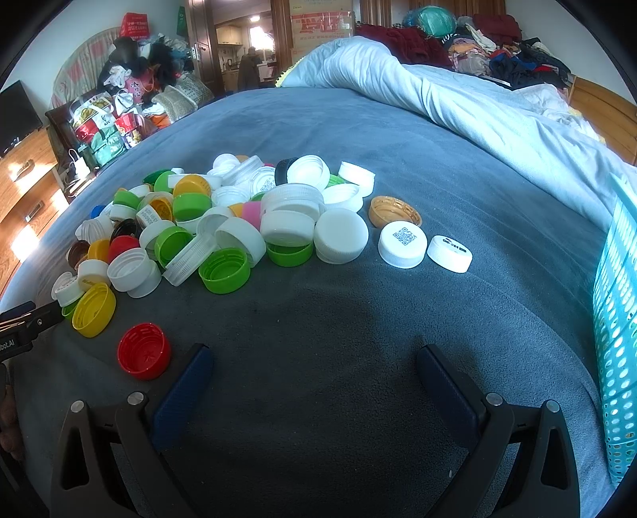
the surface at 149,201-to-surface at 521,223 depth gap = 3.5cm
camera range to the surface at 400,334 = 10.5cm
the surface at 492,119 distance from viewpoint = 32.1cm
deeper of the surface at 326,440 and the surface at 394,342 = the surface at 394,342
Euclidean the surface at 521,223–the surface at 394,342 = 20.8cm
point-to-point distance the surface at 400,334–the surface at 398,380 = 2.2cm
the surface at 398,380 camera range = 9.3cm
